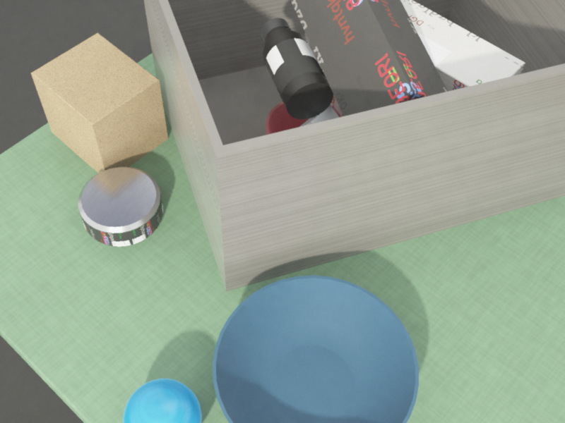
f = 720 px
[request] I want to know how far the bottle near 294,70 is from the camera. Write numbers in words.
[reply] sixty-eight centimetres
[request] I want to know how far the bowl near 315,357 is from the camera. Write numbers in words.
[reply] sixty-nine centimetres
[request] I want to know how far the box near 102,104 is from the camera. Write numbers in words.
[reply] seventy-four centimetres
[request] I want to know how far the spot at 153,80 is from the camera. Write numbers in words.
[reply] seventy-six centimetres
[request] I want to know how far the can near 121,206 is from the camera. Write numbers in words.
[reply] seventy-five centimetres
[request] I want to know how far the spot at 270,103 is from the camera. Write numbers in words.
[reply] eighty-eight centimetres
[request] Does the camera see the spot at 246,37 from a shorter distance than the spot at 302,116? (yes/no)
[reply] no
